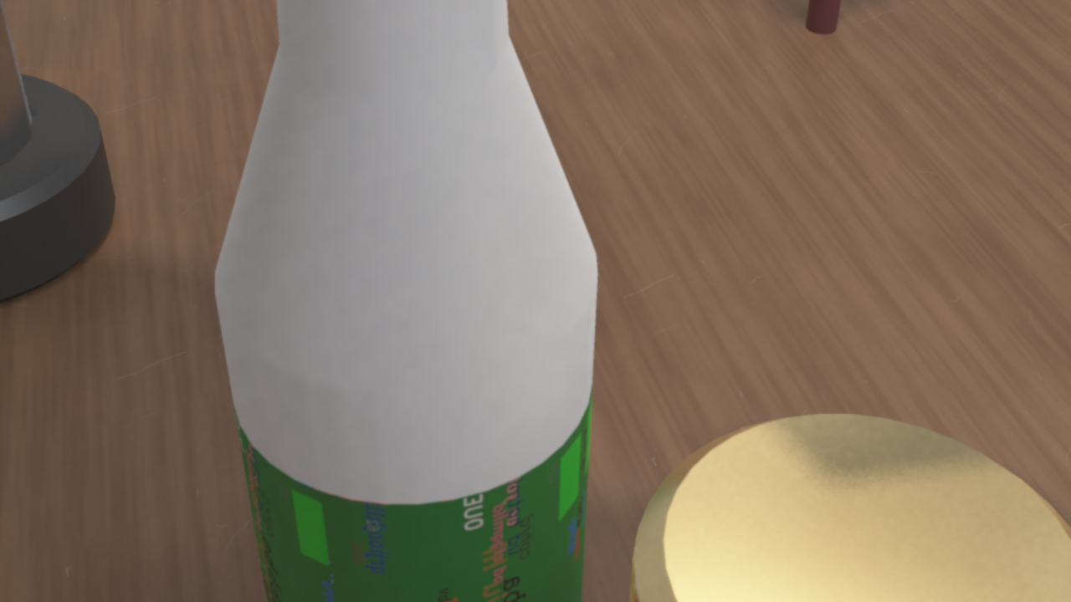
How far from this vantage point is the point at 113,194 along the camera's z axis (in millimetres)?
462

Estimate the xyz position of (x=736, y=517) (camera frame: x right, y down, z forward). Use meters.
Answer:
(0.029, 0.031, 0.197)

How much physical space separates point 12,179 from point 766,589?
0.311 metres

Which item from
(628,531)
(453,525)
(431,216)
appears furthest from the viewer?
(628,531)

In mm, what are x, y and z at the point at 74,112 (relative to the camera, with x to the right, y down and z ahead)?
(-151, -62, 451)

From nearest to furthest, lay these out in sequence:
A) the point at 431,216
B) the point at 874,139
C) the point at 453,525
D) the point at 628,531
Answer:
the point at 431,216
the point at 453,525
the point at 628,531
the point at 874,139

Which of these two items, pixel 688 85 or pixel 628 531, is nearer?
pixel 628 531

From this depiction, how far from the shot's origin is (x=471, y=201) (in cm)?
18.8

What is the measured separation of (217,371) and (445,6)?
0.820 ft

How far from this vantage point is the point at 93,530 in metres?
0.355

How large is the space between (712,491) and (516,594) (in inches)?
1.80

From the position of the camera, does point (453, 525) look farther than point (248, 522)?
No

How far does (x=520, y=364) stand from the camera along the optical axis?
0.651 feet

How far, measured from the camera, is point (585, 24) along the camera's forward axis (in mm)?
579

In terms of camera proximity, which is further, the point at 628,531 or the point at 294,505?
the point at 628,531

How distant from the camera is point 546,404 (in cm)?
20.8

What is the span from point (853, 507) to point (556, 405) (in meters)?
0.047

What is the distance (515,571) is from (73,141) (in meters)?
0.272

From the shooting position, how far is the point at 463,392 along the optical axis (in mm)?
196

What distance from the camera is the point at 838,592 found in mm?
186

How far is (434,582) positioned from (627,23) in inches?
15.71

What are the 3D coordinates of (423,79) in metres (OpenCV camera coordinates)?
(-0.015, -0.029, 0.179)

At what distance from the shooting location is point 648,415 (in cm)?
39.1
